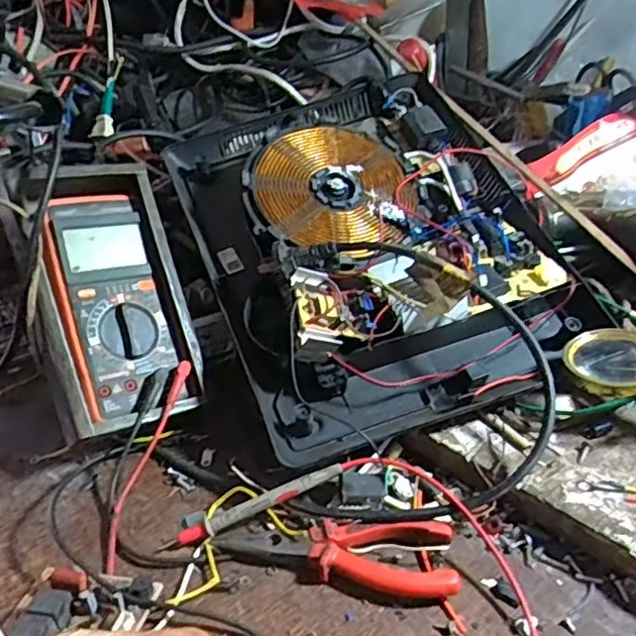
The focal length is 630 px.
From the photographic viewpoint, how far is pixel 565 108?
80.4 centimetres

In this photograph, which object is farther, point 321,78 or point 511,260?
point 321,78

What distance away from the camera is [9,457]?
0.480 metres

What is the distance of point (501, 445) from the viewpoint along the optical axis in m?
0.444

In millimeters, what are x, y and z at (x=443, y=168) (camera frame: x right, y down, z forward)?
(117, -139, 589)

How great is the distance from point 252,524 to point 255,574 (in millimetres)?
37

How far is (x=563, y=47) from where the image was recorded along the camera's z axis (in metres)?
0.924

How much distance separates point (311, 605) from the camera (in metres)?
0.370

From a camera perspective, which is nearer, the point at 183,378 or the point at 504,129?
the point at 183,378

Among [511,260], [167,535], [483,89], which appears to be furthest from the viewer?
[483,89]

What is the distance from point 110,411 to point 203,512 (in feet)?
0.339

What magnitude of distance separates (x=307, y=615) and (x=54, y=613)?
5.48 inches

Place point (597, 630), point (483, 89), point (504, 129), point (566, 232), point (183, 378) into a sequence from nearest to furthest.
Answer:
point (597, 630)
point (183, 378)
point (566, 232)
point (483, 89)
point (504, 129)

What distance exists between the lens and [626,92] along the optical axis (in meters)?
0.876

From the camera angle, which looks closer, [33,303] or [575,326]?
[33,303]

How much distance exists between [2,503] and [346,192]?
1.191 ft

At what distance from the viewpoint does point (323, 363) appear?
465 mm

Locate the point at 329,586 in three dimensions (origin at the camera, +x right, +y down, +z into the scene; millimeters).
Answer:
(7, 162, 380)

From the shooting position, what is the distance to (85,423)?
437 millimetres

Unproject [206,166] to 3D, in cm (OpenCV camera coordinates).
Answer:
(-10.9, -14.8, 62.0)

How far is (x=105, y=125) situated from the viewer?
2.260 ft

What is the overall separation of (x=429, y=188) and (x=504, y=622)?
0.372 meters

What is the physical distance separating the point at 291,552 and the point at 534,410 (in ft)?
0.669
